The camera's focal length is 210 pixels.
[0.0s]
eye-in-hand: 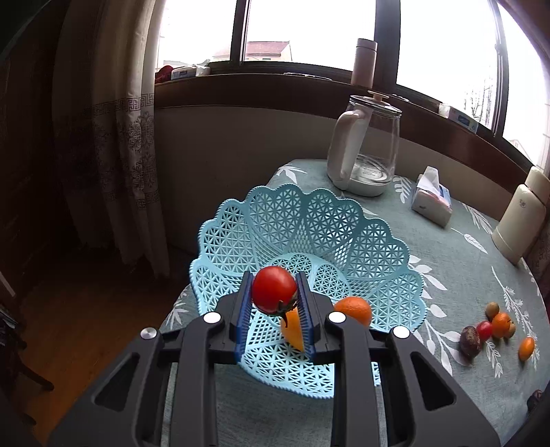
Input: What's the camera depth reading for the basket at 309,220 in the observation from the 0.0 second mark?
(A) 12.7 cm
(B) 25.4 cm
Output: (B) 25.4 cm
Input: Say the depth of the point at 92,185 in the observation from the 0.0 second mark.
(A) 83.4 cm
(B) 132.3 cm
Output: (A) 83.4 cm
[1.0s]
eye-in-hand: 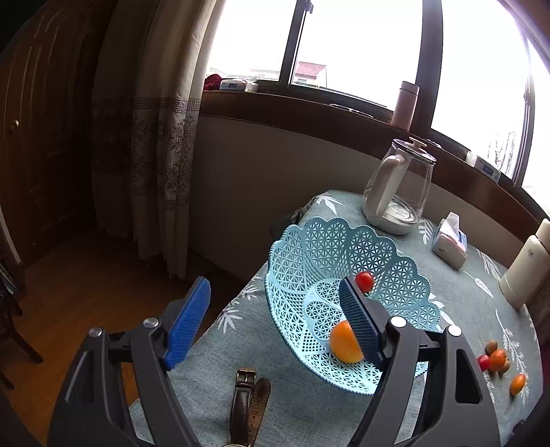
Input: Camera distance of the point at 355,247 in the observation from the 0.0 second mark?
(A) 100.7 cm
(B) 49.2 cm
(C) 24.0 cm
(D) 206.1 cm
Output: (C) 24.0 cm
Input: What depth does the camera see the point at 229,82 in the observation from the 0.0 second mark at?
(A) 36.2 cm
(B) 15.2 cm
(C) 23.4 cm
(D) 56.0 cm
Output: (D) 56.0 cm
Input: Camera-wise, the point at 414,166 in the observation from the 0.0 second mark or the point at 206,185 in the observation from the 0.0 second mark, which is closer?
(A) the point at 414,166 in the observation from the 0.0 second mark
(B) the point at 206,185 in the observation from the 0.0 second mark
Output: (A) the point at 414,166 in the observation from the 0.0 second mark
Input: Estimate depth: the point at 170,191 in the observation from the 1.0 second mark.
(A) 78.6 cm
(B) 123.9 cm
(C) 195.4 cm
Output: (A) 78.6 cm
